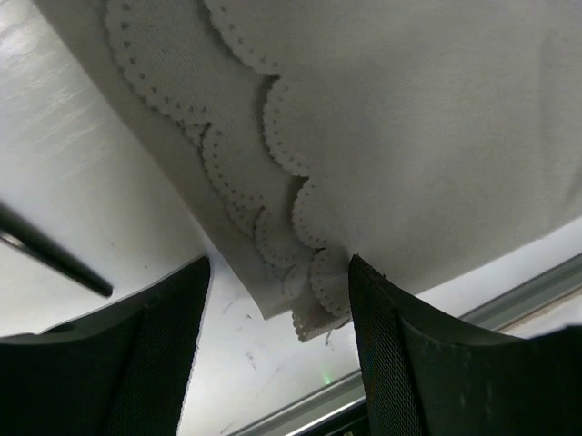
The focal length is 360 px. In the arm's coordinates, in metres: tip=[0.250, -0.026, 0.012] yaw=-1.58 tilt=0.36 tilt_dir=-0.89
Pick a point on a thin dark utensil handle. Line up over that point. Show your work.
Thin dark utensil handle: at (55, 259)
Where the gripper would land: (274, 254)
Gap right in the picture ~ -0.080 m
Gap up in the picture ~ 0.016 m
Picture right, in the arm's axes = (cos(yaw), sin(yaw)) = (cos(-1.58), sin(-1.58)) = (-0.009, -1.000)
Picture up, in the arm's axes = (-sin(yaw), cos(yaw)) = (1.000, -0.009)
Move = gap right * picture right + gap up * picture up = -0.080 * (-0.009, -1.000) + 0.016 * (1.000, -0.009) = (0.017, 0.080) m
Goal = tip + move = (0.250, -0.026) + (0.017, 0.080) = (0.267, 0.054) m
Distance to move = sqrt(0.017**2 + 0.080**2) = 0.082 m
Lined up to begin with (within 0.02 m)? 0.082 >= 0.02, so no
